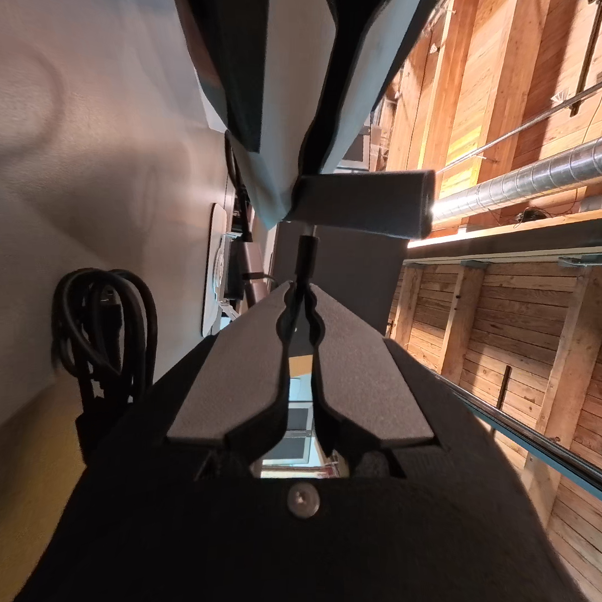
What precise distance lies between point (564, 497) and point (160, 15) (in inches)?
135.82

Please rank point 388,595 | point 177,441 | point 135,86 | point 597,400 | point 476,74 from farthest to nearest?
point 476,74, point 597,400, point 135,86, point 177,441, point 388,595

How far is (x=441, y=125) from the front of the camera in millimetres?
4298

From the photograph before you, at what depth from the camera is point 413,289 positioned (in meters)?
4.54

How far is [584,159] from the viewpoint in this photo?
1681 mm

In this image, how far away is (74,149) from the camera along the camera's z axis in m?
0.12

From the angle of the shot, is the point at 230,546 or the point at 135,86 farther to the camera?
the point at 135,86

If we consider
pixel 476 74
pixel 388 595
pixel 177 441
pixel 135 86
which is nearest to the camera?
pixel 388 595

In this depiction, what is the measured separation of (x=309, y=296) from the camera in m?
0.12

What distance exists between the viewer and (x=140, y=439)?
2.45 inches

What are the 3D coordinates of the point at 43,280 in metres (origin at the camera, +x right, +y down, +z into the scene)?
(-0.100, -0.007, 0.107)

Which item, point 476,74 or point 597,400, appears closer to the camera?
point 597,400

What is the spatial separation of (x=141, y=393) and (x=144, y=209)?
128 millimetres

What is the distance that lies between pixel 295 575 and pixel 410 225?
94mm

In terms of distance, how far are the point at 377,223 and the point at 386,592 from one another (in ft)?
0.32

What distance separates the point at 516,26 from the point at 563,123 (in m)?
1.25

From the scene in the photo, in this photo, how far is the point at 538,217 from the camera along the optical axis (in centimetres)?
220.2

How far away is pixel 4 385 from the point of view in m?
0.09

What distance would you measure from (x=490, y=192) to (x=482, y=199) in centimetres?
8.7

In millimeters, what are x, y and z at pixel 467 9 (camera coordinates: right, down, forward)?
(2429, -4223, 4170)

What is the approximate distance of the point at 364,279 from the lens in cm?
60.7

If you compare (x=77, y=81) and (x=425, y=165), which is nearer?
(x=77, y=81)

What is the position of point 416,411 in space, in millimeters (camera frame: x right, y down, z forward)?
(29, 29, 69)
